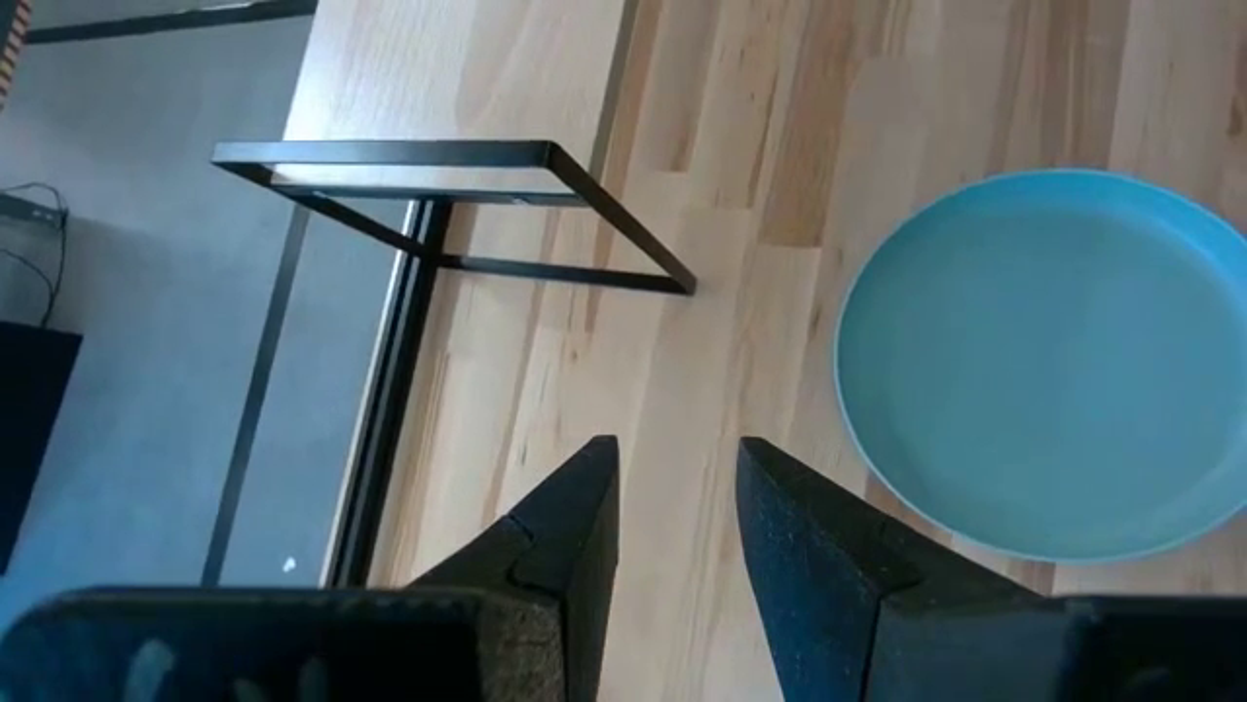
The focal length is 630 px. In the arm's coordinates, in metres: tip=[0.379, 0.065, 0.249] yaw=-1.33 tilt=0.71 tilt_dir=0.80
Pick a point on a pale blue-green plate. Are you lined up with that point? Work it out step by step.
Pale blue-green plate: at (1041, 361)
Spot straight below the gripper: (849, 496)
Gap right in the picture ≈ 0.096 m
Gap up in the picture ≈ 0.064 m
Picture right, in the arm's axes = (cos(yaw), sin(yaw)) = (cos(-1.33), sin(-1.33)) = (0.238, -0.971)
Picture up, in the arm's axes = (-sin(yaw), cos(yaw)) = (0.971, 0.238)
Move = gap right × picture right + gap up × picture up = 0.096 × (0.238, -0.971) + 0.064 × (0.971, 0.238) = (0.085, -0.078) m
Target = tip + move = (0.379, 0.065) + (0.085, -0.078) = (0.464, -0.013) m
Distance to move = √(0.085² + (-0.078)²) = 0.115 m
Lined up (within 0.02 m)? 0.115 ≥ 0.02, so no
